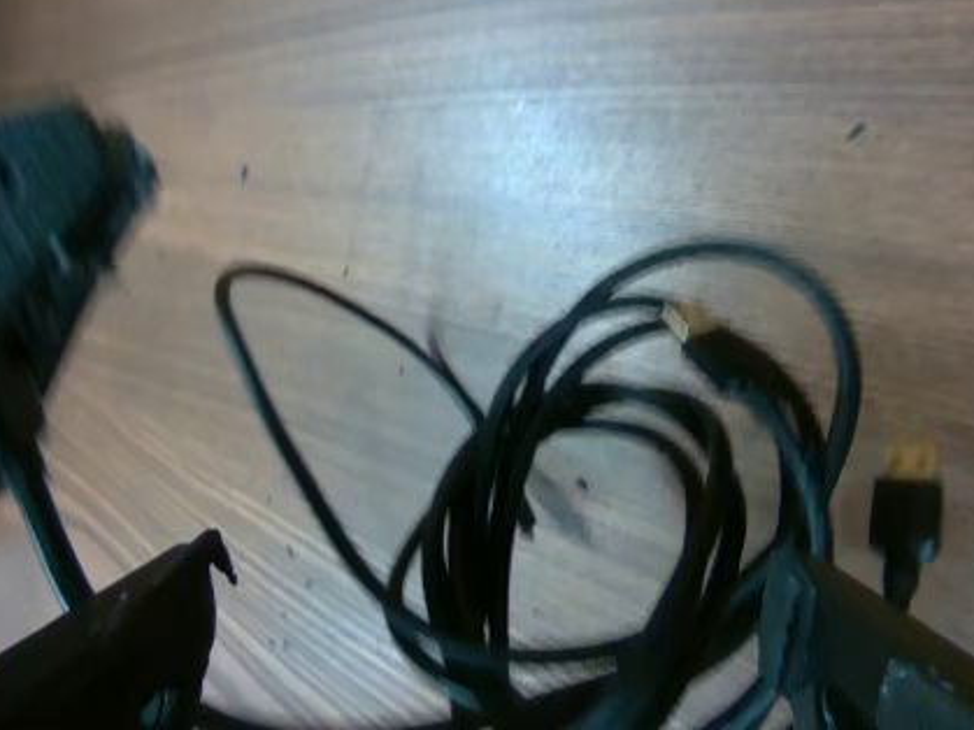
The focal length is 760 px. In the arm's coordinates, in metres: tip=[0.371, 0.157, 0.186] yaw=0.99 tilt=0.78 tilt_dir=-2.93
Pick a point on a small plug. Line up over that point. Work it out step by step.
Small plug: at (907, 487)
Where the gripper would land: (834, 460)
Offset right in the picture ~ 0.022 m
Offset up in the picture ~ -0.007 m
Picture right, in the arm's axes = (cos(yaw), sin(yaw)) = (cos(0.99), sin(0.99)) = (0.549, 0.836)
Picture up, in the arm's axes = (-sin(yaw), cos(yaw)) = (-0.836, 0.549)
Move = offset right * picture right + offset up * picture up = 0.022 * (0.549, 0.836) + (-0.007) * (-0.836, 0.549) = (0.018, 0.015) m
Target = tip + move = (0.371, 0.157) + (0.018, 0.015) = (0.389, 0.172) m
Length of the move = sqrt(0.018**2 + 0.015**2) = 0.023 m
Lined up to begin with (within 0.02 m)? 0.023 >= 0.02, so no
